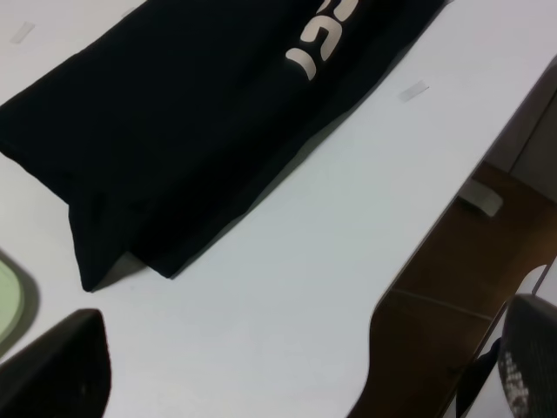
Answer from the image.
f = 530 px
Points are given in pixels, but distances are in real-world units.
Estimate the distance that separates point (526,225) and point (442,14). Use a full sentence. As the crow flies, point (526,225) to point (442,14) is 37.0 inches.
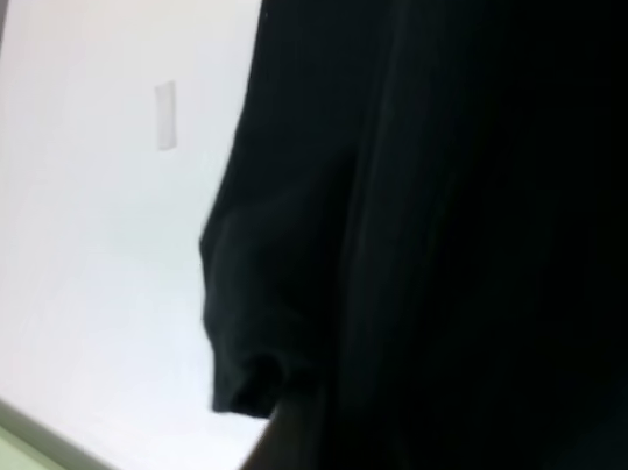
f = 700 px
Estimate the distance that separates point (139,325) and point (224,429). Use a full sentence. As the crow flies, point (139,325) to point (224,429) is 2.4 inches.
